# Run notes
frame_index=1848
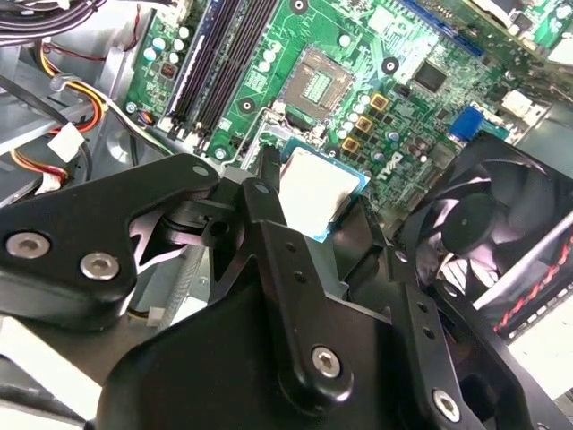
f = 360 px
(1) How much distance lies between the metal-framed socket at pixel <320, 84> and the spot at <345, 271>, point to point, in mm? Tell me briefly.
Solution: Around 165 millimeters, point to point.
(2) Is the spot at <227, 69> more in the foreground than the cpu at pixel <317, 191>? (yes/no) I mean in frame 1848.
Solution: no
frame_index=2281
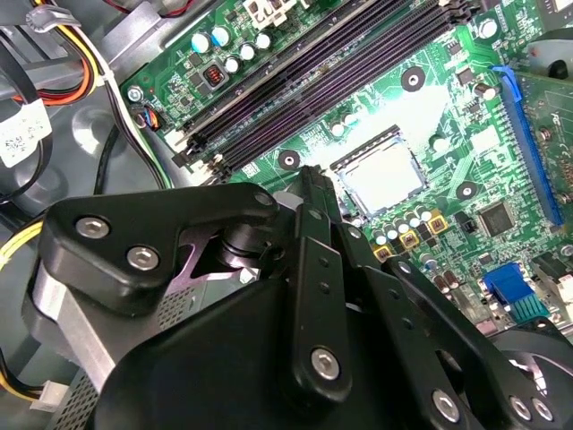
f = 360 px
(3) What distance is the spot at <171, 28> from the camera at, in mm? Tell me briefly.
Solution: Approximately 171 millimeters.
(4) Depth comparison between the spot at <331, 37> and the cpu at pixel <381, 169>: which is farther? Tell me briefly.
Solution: The cpu at pixel <381, 169> lies farther out.
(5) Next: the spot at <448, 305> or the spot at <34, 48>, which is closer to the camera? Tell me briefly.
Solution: The spot at <448, 305>, I think.
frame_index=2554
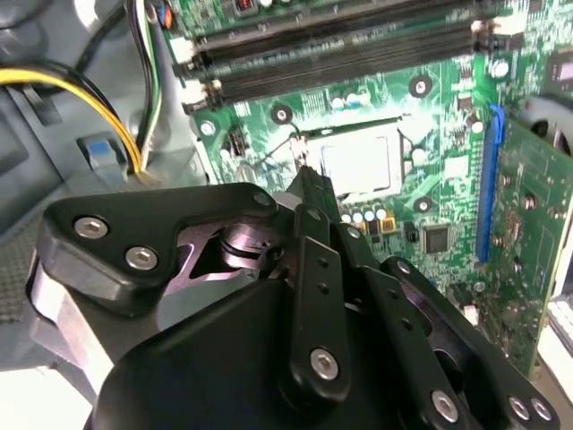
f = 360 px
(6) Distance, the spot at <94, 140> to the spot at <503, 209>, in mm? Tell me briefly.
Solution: The distance is about 248 millimeters.
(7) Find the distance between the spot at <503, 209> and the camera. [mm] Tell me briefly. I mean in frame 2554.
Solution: 195 millimeters.
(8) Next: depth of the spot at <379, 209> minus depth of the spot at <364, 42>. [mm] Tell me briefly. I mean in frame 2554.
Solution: The spot at <379, 209> sits 53 millimeters further back.
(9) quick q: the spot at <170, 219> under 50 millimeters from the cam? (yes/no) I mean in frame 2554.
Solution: no
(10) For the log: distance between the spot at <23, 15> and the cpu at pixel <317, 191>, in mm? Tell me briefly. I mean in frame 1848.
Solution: Roughly 175 millimeters.
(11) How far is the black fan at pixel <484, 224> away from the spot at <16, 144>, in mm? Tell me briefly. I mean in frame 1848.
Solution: My estimate is 240 millimeters.
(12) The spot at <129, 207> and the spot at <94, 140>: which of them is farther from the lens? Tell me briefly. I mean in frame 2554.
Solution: Looks like the spot at <94, 140>.
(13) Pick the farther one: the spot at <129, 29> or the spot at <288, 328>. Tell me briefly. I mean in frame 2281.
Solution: The spot at <129, 29>, it's more distant.
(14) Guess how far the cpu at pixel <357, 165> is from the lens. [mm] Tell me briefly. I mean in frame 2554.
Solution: It's about 205 millimeters away.
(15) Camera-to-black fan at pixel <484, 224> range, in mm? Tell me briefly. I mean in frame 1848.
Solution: The depth is 185 millimeters.
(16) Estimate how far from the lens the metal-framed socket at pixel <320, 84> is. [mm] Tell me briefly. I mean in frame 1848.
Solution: Depth: 253 millimeters.
